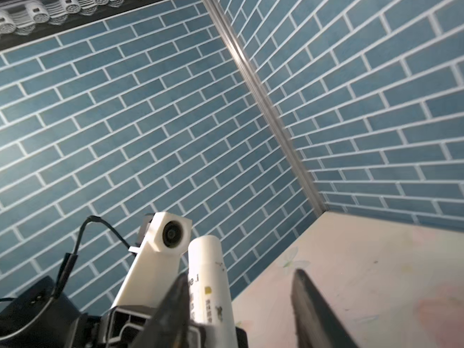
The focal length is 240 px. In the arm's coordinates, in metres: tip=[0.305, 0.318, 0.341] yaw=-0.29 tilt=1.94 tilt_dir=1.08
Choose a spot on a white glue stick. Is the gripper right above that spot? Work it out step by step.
White glue stick: at (208, 273)
Spot straight below the gripper: below the picture
Offset right in the picture: about -0.028 m
Offset up in the picture: about 0.053 m
Picture right, in the arm's axes = (cos(yaw), sin(yaw)) = (cos(-0.29), sin(-0.29)) = (0.958, -0.286)
Picture up, in the arm's axes = (-sin(yaw), cos(yaw)) = (0.286, 0.958)
Move = offset right * picture right + offset up * picture up = -0.028 * (0.958, -0.286) + 0.053 * (0.286, 0.958) = (-0.012, 0.059) m
New position = tip + move = (0.305, 0.318) + (-0.012, 0.059) = (0.293, 0.377) m
Distance to move = sqrt((-0.012)^2 + 0.059^2) = 0.060 m
Lined up (within 0.02 m)? 0.060 >= 0.02, so no
